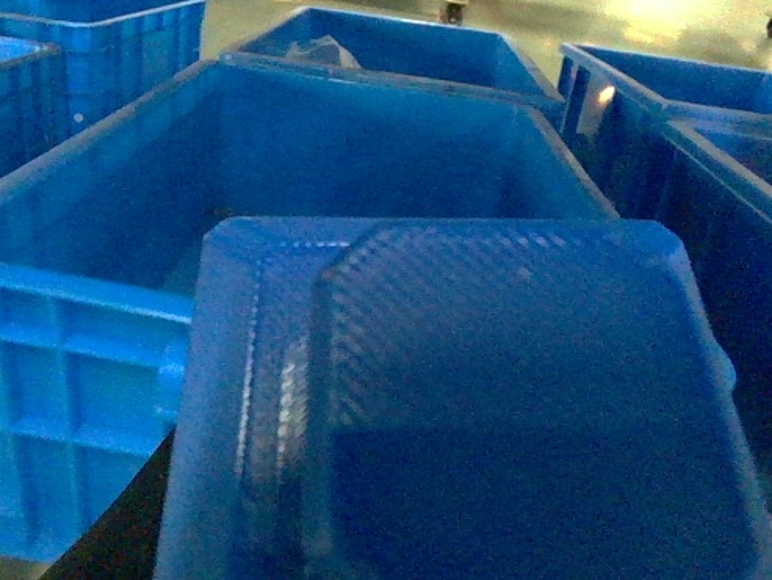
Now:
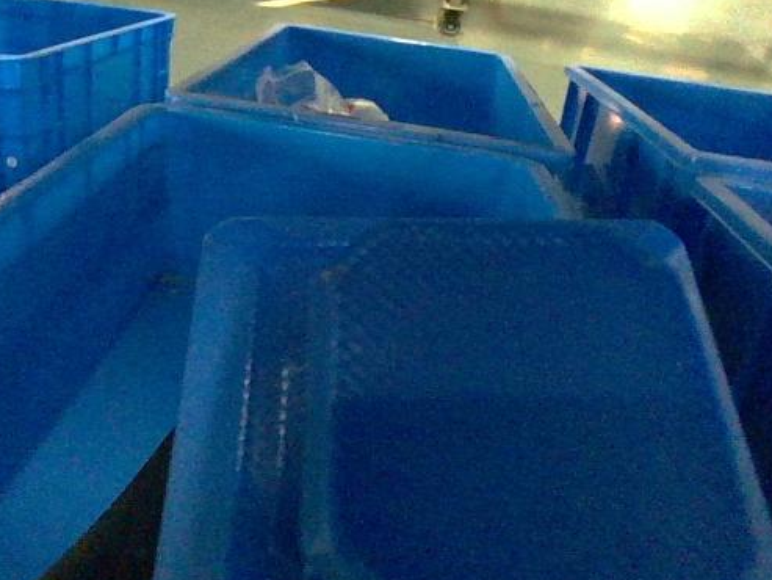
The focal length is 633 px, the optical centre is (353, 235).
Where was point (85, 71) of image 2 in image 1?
[137, 42]
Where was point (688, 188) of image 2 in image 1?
[659, 130]
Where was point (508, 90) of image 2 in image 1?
[508, 62]
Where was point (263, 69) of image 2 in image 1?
[290, 44]
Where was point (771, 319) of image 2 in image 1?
[718, 219]
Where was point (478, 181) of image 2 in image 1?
[483, 124]
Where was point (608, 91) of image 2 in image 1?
[596, 61]
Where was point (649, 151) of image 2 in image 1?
[628, 106]
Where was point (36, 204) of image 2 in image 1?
[142, 119]
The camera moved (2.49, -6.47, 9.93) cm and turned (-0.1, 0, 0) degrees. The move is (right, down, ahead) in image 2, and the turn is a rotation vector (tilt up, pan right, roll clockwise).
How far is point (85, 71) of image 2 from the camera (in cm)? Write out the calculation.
Same point in image 1: (137, 42)
Lens distortion: small
With the camera's turn undone = (137, 42) rotated by (0.1, 0, 0) degrees = (137, 41)
Parallax in x = 137 - 85 = 52 px
Pixels from centre = 137 - 353 = -216 px
Depth = (focal length × move right - pixels from centre × move ahead) / parallax = (633 × 2.49 - (-216) × 9.93) / 52 = (1576.17 - (-2144.88)) / 52 = 3721.05 / 52 = 71.6 cm
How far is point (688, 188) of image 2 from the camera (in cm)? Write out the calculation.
Same point in image 1: (659, 130)
Lens distortion: small
With the camera's turn undone = (659, 130) rotated by (0.1, 0, 0) degrees = (659, 129)
Parallax in y = 129 - 188 = -59 px
Pixels from centre = 129 - 235 = -106 px
Depth = (focal length × move down - pixels from centre × move ahead) / parallax = (633 × (-6.47) - (-106) × 9.93) / (-59) = (-4095.51 - (-1052.58)) / (-59) = -3042.93 / (-59) = 51.6 cm
